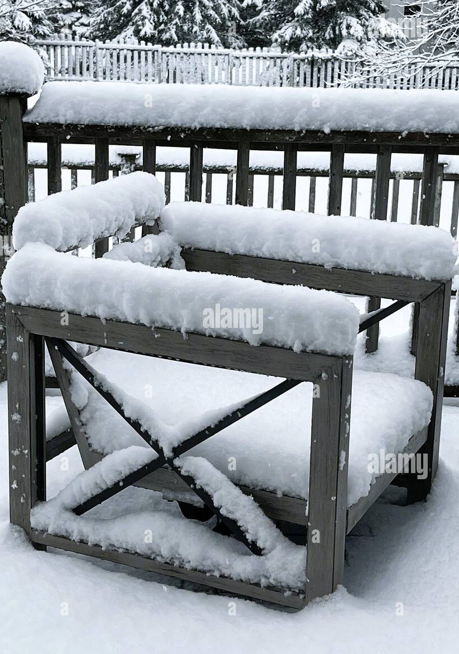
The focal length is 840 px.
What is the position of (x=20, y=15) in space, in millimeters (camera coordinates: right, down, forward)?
(-4963, -7393, 20124)

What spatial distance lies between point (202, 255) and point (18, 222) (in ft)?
2.74

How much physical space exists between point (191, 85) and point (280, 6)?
19.8 metres

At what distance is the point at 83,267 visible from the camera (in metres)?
2.21

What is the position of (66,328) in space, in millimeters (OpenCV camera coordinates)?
(-439, 3, 2260)

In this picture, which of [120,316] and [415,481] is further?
[415,481]

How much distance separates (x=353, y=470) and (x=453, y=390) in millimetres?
1827

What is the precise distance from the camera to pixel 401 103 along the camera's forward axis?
3388 mm

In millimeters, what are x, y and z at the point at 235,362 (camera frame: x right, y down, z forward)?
(16, 89, 2084)

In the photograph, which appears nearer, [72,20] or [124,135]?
[124,135]

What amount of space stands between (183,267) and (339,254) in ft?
1.90

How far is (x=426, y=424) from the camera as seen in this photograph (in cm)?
277

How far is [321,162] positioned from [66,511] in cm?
371

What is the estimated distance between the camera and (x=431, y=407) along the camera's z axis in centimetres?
284

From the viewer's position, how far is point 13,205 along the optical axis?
359 cm

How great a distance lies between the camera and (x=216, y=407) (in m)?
2.49

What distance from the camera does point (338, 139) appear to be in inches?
136

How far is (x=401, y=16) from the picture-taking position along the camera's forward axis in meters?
25.0

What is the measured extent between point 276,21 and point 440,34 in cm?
946

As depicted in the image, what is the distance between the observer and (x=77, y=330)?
2242mm

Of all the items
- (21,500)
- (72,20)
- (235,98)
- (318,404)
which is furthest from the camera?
(72,20)

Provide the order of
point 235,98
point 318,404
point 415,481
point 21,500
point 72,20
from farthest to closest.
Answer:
point 72,20 > point 235,98 > point 415,481 > point 21,500 > point 318,404

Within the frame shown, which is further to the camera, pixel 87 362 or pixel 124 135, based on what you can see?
pixel 124 135
